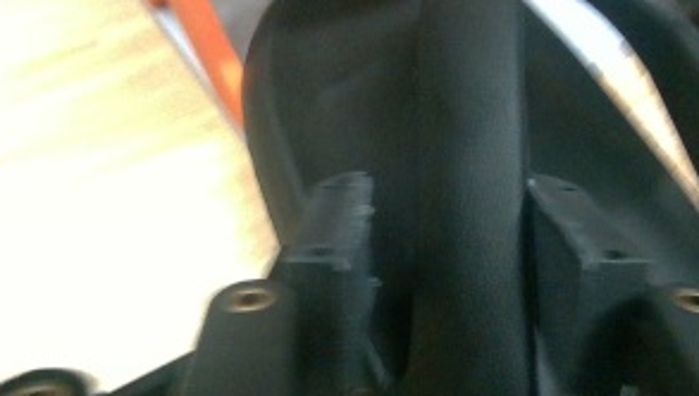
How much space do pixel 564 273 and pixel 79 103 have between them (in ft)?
0.70

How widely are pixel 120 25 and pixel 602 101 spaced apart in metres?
0.22

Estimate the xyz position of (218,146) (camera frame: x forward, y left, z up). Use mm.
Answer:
(204, 50, 20)

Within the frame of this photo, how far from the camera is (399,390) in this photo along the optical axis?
9.7 centimetres

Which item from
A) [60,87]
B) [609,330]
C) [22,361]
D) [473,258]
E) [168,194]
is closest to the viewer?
[609,330]

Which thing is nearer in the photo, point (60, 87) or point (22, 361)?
point (22, 361)

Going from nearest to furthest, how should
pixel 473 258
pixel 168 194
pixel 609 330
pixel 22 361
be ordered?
pixel 609 330 < pixel 473 258 < pixel 22 361 < pixel 168 194

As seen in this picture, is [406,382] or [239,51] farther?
[239,51]

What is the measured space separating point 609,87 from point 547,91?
2.7cm

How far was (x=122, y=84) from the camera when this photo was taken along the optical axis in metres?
0.23

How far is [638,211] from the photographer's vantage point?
0.17m

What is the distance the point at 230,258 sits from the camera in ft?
0.57

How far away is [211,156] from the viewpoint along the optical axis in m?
0.20

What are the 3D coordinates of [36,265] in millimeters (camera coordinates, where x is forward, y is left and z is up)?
(179, 102, -22)

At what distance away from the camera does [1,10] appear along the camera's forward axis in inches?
10.70

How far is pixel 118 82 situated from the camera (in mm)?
232

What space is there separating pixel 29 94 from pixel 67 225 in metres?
0.08

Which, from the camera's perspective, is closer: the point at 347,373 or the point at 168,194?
the point at 347,373

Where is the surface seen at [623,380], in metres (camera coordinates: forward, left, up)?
(0.072, -0.040, -0.027)

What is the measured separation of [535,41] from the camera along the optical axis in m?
0.21

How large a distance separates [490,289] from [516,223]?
0.01m

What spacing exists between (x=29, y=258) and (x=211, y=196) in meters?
0.06

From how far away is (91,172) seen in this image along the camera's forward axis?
202 mm
